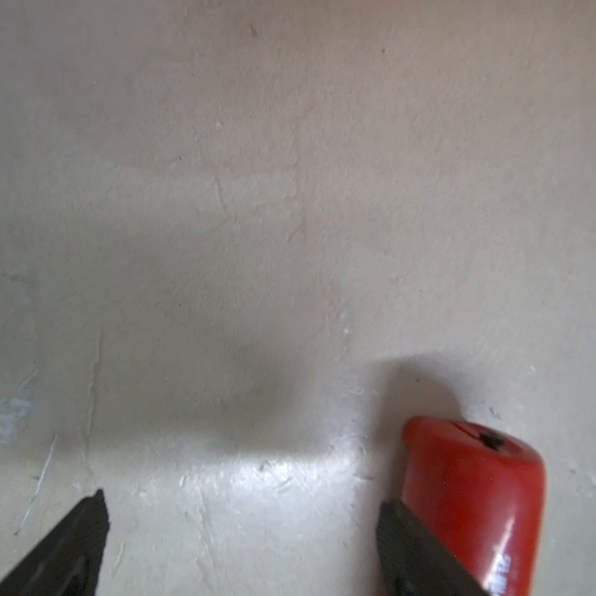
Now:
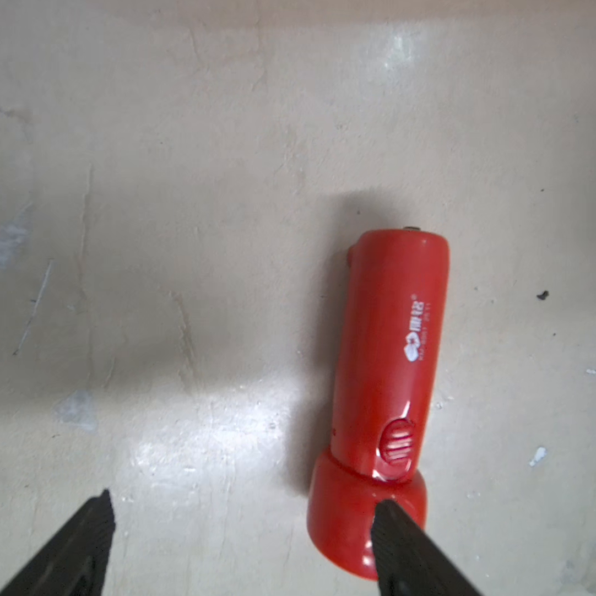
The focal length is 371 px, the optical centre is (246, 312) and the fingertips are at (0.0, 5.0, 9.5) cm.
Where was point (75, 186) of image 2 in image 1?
[83, 354]
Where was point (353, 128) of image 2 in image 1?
[412, 281]
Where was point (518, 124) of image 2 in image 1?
out of view
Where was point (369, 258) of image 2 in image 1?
[433, 459]
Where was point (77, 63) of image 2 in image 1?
[87, 220]
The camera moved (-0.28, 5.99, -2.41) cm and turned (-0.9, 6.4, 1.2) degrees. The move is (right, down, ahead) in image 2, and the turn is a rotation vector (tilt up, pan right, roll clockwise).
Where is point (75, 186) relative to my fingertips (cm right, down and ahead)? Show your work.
Match in image 1: (83, 354)
Lens distortion: small
Corrected for the turn = (83, 354) rotated by (0.9, -6.4, -1.2) degrees = (32, 354)
Shift in y = 354 - 186 = 168 px
Pixels from centre = 354 - 312 = 42 px
Depth = (focal length · move down - pixels from centre · move ahead) / shift = (371 · 5.99 - 42 · (-2.41)) / 168 = (2222.29 - (-101.22)) / 168 = 2323.51 / 168 = 13.8 cm
Right of the camera ≈ -6.4 cm
Down from the camera ≈ -4.4 cm
From the fingertips = (right, down, depth) - fingertips = (-6.4, -4.4, 13.8) - (0.0, 5.0, 9.5) = (-6.4, -9.4, 4.3) cm
Would the fingertips close on that exact spot? no
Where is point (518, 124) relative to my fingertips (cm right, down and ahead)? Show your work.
Match in image 1: out of view, so can't triangulate
Estimated depth ≈ 16.6 cm
Right of the camera ≈ 12.2 cm
Down from the camera ≈ -7.9 cm
From the fingertips = (right, down, depth) - fingertips = (12.2, -7.9, 16.6) - (0.0, 5.0, 9.5) = (12.2, -12.9, 7.1) cm
Would the fingertips close on that exact spot? no
